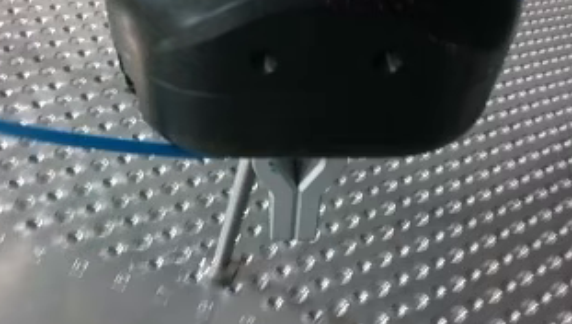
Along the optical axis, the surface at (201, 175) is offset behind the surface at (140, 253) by 5 cm.
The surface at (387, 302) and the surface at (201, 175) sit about 12 cm from each other.
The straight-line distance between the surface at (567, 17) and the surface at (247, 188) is 53 cm.
